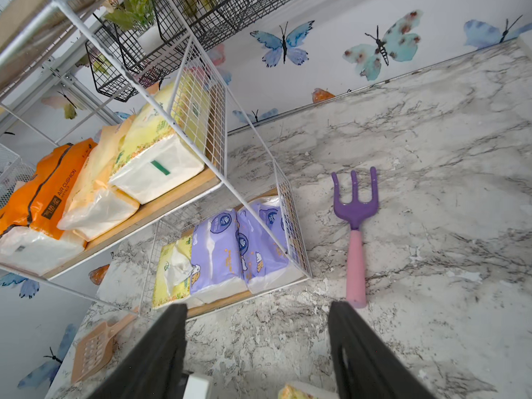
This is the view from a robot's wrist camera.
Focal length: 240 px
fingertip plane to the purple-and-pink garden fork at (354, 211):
28 cm
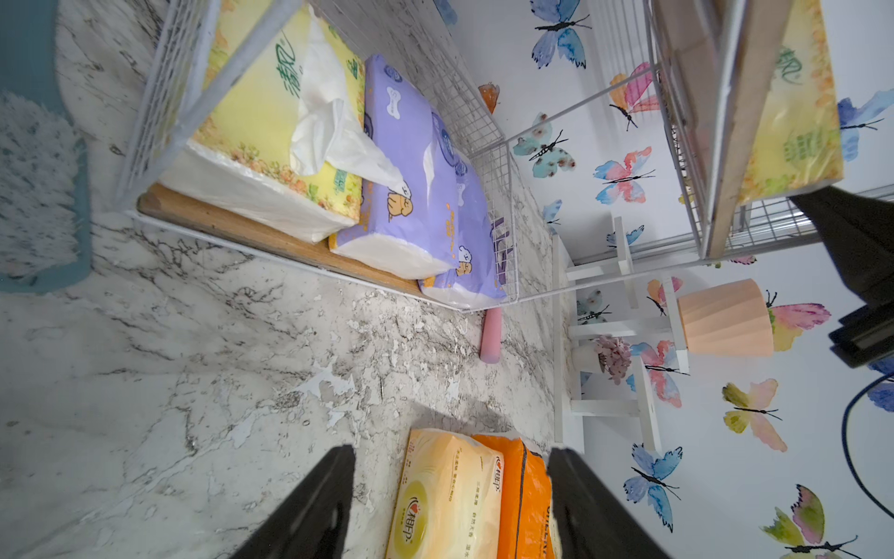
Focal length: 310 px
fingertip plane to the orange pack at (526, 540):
10 cm
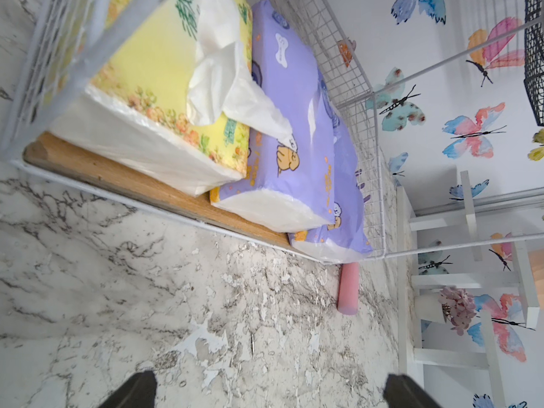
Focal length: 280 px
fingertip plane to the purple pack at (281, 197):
11 cm
